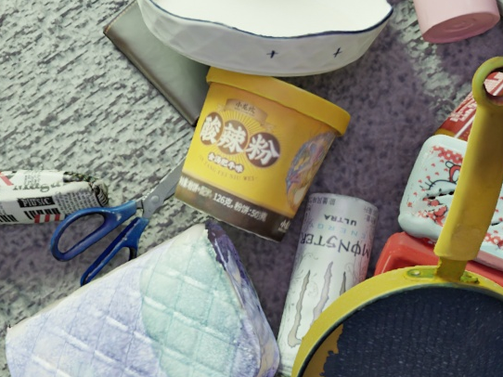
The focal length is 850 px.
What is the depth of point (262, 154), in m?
0.617
